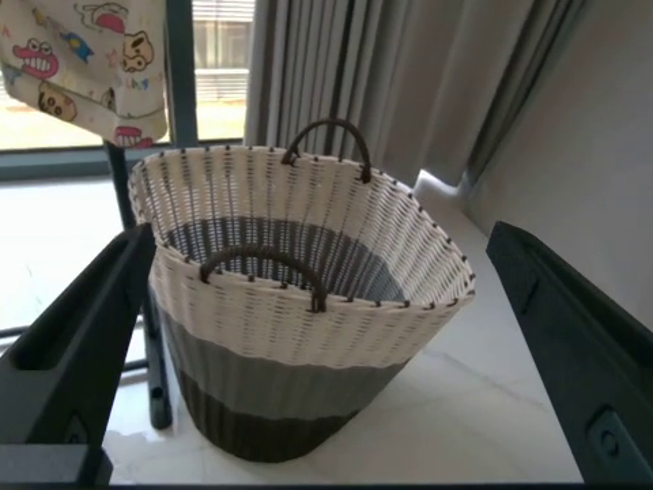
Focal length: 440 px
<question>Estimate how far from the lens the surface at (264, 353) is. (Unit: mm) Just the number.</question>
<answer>518</answer>
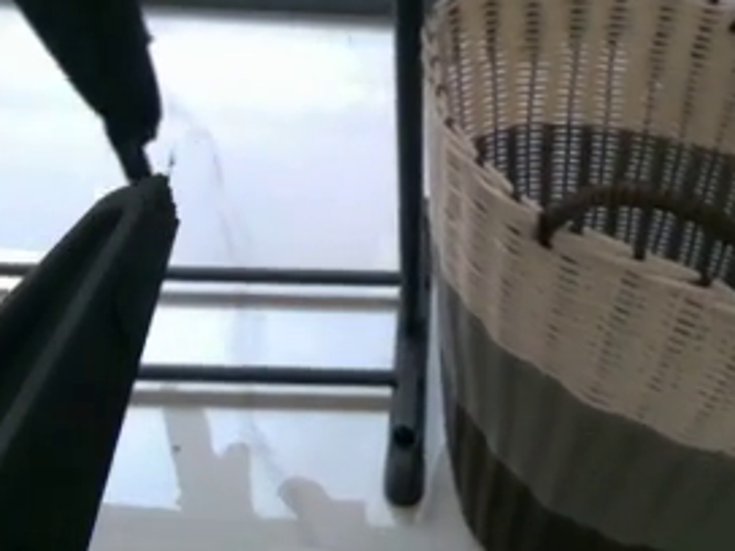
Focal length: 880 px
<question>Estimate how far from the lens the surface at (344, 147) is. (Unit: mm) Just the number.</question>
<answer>1053</answer>
